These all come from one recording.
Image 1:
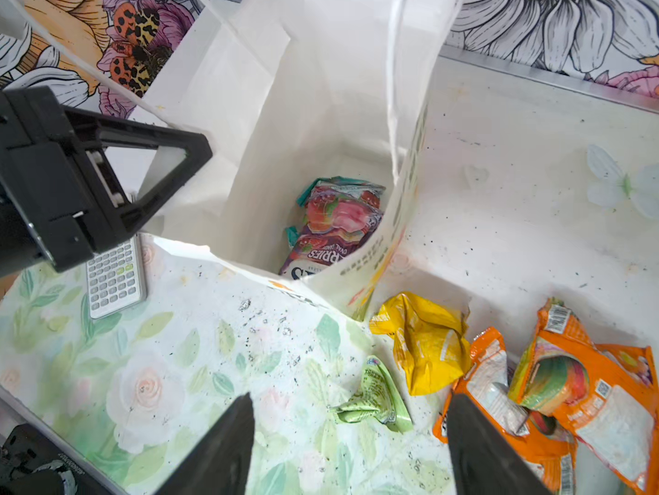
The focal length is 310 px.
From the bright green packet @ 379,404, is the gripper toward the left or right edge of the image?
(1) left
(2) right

(1) left

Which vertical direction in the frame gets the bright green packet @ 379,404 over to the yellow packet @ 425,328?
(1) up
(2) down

(1) up

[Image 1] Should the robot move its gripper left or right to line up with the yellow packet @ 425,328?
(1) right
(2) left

(1) right

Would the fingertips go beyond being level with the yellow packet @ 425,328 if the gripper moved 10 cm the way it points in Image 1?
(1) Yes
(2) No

(2) No

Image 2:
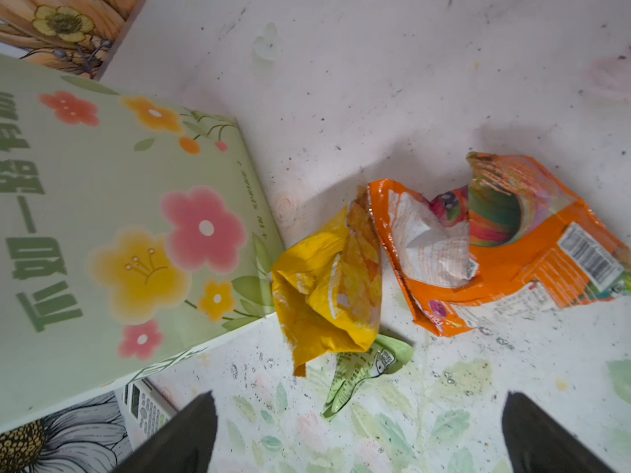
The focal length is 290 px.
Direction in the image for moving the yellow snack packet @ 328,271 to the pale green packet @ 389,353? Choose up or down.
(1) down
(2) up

(1) down

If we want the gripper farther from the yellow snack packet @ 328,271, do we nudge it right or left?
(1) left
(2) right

(2) right

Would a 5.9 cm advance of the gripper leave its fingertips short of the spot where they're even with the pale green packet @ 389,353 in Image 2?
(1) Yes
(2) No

(1) Yes

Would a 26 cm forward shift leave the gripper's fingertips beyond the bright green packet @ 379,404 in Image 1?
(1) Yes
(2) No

(1) Yes

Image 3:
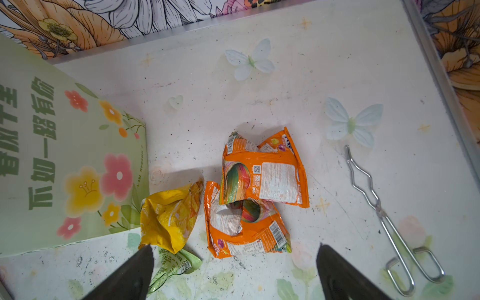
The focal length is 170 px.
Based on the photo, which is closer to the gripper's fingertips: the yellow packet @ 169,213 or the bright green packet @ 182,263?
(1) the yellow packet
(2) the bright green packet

(1) the yellow packet

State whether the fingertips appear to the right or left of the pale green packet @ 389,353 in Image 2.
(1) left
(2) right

(1) left

